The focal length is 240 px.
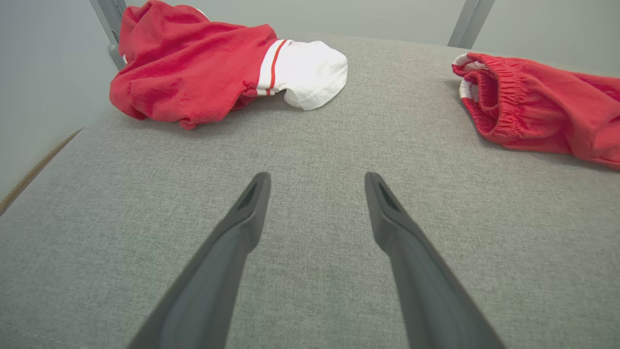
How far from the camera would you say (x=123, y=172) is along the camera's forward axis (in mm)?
197

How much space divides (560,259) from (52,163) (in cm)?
43.9

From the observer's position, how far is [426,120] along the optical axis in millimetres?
242

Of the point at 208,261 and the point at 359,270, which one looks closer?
the point at 208,261

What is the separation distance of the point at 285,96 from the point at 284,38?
20.6cm

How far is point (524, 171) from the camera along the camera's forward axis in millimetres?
204

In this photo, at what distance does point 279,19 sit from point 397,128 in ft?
2.028

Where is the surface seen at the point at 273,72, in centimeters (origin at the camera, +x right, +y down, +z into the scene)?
(-3.6, -9.4, 23.5)

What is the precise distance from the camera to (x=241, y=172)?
19.7 centimetres

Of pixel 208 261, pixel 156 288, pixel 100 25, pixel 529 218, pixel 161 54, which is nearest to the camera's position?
pixel 208 261

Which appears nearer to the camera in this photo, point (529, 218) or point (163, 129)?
point (529, 218)

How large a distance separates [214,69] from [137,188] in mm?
123

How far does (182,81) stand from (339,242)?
185 mm

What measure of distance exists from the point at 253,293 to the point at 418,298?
12.1cm

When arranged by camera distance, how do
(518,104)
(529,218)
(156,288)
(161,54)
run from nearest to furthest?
(156,288)
(529,218)
(518,104)
(161,54)

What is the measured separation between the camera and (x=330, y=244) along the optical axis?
16.6cm

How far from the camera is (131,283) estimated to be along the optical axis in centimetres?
15.0

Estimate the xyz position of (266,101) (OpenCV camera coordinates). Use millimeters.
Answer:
(-47, -72, 256)

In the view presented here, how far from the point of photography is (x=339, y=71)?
0.269m

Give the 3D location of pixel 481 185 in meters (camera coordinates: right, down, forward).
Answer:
(0.144, 0.015, 0.195)

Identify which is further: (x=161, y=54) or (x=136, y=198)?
(x=161, y=54)

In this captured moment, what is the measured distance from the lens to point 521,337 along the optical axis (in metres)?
0.140

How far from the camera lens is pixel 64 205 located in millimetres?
180
